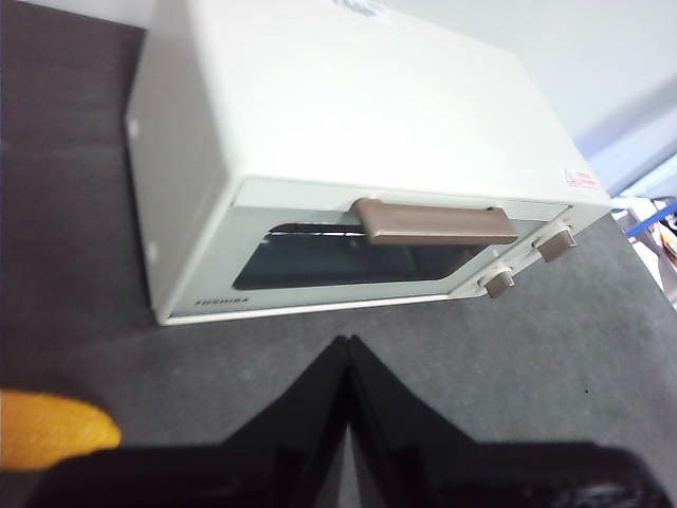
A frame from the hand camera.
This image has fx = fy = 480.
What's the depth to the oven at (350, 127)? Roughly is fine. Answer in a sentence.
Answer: The oven at (350, 127) has a depth from the camera of 30 cm.
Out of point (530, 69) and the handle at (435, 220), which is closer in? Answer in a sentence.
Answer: Looking at point (530, 69) and the handle at (435, 220), what sits nearer the lens is the handle at (435, 220).
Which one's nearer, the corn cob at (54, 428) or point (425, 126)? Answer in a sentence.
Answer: Of the corn cob at (54, 428) and point (425, 126), the one in front from the camera's view is the corn cob at (54, 428).
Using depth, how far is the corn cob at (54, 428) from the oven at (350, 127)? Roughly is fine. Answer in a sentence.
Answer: The direct distance between the corn cob at (54, 428) and the oven at (350, 127) works out to 25 cm.
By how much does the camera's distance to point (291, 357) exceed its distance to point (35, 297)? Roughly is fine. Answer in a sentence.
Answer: Behind point (35, 297), at a greater camera distance, sits point (291, 357), by 7 cm.
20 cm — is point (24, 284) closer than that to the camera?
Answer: no
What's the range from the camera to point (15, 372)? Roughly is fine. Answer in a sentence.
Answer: The distance from the camera to point (15, 372) comes out to 32 cm.
